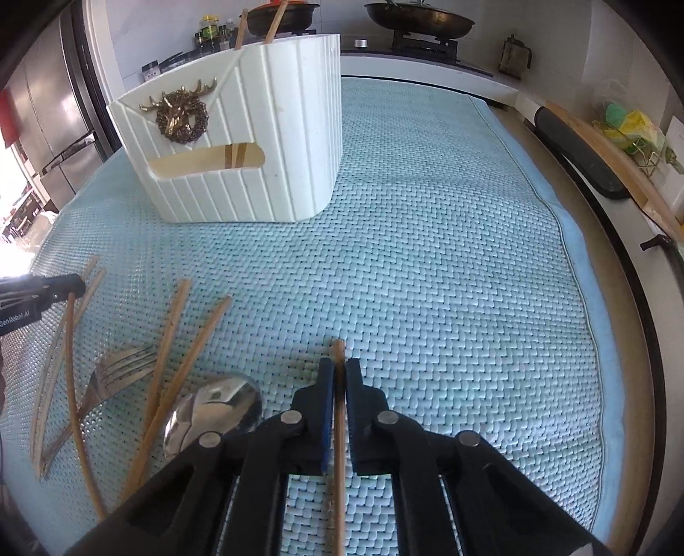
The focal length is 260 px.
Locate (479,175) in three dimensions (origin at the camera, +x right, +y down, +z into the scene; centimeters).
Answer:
(14.3, -12.2, 21.8)

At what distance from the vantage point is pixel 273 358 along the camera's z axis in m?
0.13

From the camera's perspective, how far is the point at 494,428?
0.350 ft

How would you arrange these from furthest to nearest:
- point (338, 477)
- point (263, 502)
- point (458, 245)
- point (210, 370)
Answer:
point (458, 245), point (210, 370), point (338, 477), point (263, 502)

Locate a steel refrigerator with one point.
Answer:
(46, 111)

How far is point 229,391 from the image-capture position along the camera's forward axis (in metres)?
0.12

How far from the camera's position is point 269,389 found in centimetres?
12.4

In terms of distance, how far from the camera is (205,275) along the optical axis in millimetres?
161

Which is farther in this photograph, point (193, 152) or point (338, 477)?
point (193, 152)

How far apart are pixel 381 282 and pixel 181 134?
15.2 centimetres

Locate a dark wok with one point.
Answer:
(419,16)

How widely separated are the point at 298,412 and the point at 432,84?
60.6 centimetres

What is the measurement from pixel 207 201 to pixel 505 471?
0.698 ft

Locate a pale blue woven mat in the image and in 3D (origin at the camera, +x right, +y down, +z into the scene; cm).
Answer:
[427,239], at (6.3, -3.9, 17.3)

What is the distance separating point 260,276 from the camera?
16.0 cm

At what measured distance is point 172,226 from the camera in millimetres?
192

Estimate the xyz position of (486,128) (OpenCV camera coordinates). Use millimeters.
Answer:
(227, -255, 293)

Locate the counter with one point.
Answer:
[606,239]

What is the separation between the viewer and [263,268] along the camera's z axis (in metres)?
0.16

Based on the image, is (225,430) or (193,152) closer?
(225,430)

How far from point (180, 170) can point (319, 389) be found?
6.61 inches
